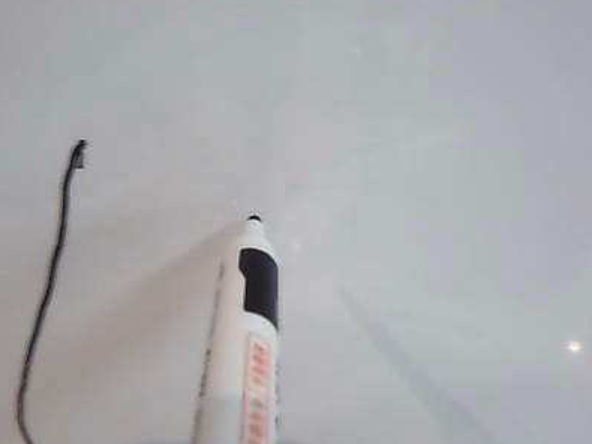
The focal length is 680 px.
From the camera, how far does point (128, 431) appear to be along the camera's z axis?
26.2cm

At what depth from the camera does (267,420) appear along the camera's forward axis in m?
0.116

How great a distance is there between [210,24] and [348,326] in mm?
99

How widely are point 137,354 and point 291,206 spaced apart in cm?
8.8

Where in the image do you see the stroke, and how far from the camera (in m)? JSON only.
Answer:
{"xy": [44, 312], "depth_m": 0.254}

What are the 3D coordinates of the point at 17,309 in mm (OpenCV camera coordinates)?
(-106, 33, 258)

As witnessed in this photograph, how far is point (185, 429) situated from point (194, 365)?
0.100 feet

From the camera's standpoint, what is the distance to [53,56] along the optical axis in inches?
8.42

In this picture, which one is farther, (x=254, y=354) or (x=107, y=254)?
(x=107, y=254)

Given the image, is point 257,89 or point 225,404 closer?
point 225,404

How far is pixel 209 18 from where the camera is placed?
194mm

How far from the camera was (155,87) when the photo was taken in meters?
0.206

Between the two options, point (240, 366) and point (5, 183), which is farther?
point (5, 183)

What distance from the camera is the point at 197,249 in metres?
0.222

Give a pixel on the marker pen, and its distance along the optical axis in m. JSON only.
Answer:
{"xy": [242, 417], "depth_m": 0.112}

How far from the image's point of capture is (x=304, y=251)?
209 mm

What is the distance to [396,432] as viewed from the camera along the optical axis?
0.222m

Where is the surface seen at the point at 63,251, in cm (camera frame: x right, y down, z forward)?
(-8.2, 1.0, 24.1)
